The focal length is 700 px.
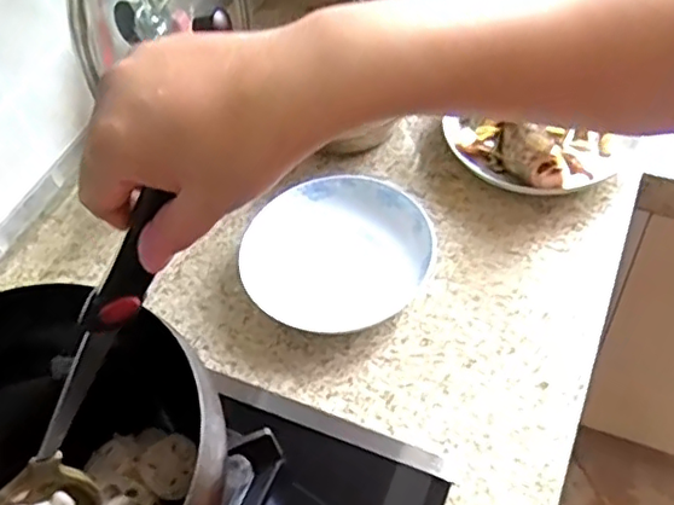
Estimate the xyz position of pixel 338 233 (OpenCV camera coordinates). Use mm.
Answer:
(2, -20, 753)

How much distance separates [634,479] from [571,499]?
0.476 ft

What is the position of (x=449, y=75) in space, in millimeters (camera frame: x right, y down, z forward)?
(45, -70, 278)

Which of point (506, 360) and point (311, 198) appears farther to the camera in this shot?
point (311, 198)

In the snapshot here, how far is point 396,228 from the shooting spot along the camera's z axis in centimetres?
74.6

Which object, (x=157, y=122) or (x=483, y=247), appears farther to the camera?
(x=483, y=247)

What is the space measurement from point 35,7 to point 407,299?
0.475 m

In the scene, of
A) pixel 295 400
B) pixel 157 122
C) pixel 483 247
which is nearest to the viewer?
pixel 157 122

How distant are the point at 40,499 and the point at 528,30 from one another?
403mm

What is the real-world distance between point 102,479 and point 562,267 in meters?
0.479

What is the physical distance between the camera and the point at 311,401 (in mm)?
657

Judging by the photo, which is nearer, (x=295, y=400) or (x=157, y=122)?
(x=157, y=122)

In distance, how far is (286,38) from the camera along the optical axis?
0.882 ft

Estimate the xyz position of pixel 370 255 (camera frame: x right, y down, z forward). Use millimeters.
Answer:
(35, 3, 740)

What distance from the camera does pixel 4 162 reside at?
71.2 cm

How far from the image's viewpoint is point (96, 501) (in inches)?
18.81

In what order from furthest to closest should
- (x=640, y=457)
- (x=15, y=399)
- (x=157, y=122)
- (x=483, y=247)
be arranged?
(x=640, y=457) > (x=483, y=247) > (x=15, y=399) > (x=157, y=122)

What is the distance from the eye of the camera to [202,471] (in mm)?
454

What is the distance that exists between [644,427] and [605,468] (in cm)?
14.3

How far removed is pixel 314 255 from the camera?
2.413ft

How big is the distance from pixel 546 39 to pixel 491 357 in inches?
17.13

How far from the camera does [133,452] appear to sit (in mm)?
559

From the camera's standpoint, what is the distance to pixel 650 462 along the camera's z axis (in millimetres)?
1431
